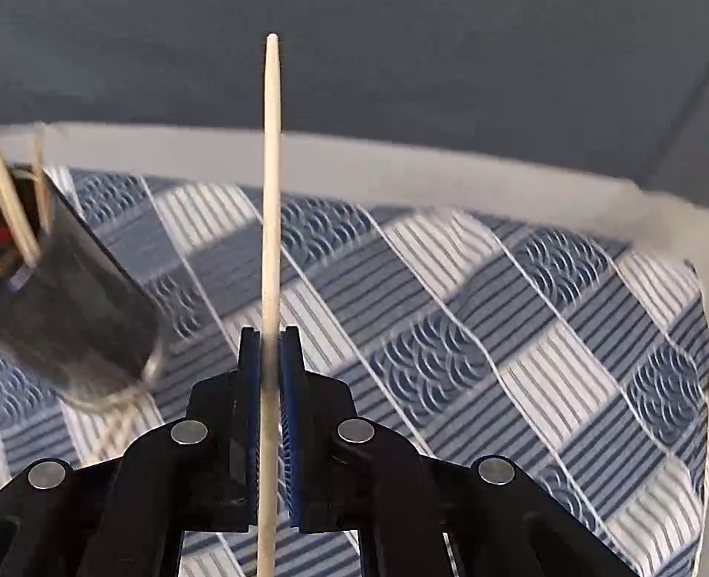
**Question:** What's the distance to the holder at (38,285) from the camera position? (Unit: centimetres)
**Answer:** About 18.9 cm

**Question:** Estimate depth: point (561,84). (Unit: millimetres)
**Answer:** About 306 mm

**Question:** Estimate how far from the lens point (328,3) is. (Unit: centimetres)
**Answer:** About 28.3 cm

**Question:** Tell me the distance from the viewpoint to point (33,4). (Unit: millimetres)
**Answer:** About 290 mm

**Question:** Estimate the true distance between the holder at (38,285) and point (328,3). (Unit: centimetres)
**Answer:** About 26.7 cm

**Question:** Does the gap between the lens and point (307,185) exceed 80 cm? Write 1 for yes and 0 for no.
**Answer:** 0

